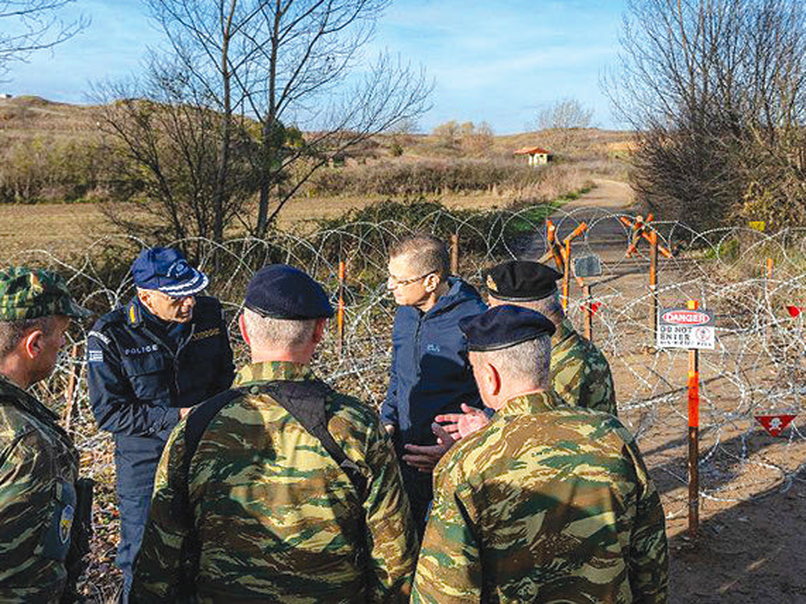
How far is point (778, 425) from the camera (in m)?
4.69
